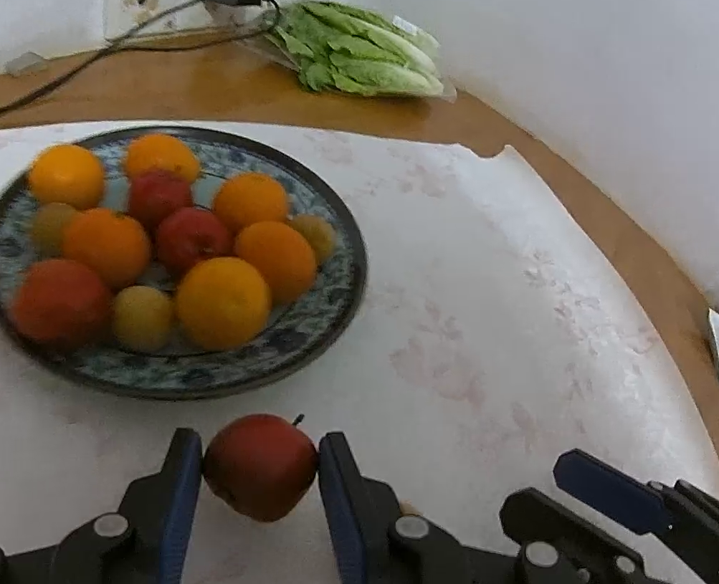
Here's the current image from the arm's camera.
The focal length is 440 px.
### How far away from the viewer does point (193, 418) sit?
The depth is 14.0 centimetres.

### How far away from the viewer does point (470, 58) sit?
The depth is 56.7 centimetres.

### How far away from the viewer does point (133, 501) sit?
The depth is 7.4 centimetres.

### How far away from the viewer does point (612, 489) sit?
The depth is 14.6 centimetres.

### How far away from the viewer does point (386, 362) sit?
The depth is 19.0 centimetres.

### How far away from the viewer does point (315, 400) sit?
The depth is 16.4 centimetres.

